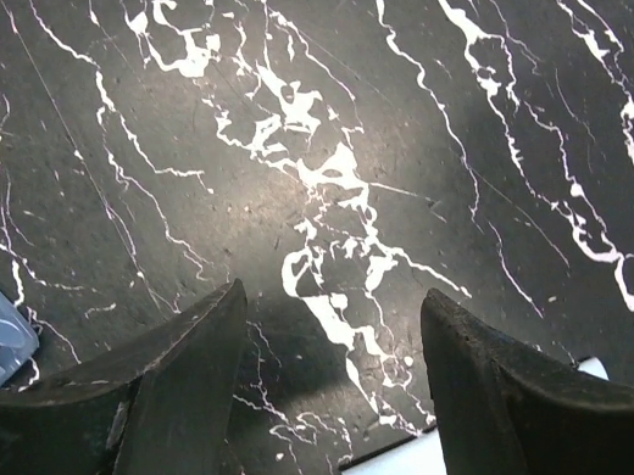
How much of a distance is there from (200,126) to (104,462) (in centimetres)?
17.8

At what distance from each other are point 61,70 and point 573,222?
254 millimetres

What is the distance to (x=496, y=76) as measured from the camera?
0.782 feet

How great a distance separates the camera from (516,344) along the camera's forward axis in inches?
3.76

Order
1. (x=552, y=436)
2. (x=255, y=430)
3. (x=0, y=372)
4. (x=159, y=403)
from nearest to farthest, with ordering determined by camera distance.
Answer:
1. (x=552, y=436)
2. (x=159, y=403)
3. (x=0, y=372)
4. (x=255, y=430)

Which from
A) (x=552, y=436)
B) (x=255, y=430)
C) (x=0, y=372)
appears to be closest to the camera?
(x=552, y=436)

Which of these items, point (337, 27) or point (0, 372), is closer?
point (0, 372)

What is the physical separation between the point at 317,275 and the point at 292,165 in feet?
0.173

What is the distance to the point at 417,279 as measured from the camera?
0.741 feet

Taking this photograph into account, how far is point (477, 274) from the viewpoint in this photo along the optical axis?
0.229 m

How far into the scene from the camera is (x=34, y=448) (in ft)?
0.167

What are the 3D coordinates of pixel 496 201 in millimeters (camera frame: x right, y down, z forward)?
(89, -18, 233)

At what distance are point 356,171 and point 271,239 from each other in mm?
51

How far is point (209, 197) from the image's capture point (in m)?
0.218

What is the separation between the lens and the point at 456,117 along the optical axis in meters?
0.234

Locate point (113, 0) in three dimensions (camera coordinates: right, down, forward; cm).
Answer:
(-9.2, -10.8, 22.0)

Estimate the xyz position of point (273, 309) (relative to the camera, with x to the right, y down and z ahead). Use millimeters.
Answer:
(-19, 33, 217)

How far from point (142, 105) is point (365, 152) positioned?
104mm

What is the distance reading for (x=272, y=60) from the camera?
0.226m

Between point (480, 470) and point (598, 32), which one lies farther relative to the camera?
point (598, 32)

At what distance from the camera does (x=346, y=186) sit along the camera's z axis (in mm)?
225

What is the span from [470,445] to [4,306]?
0.192 metres
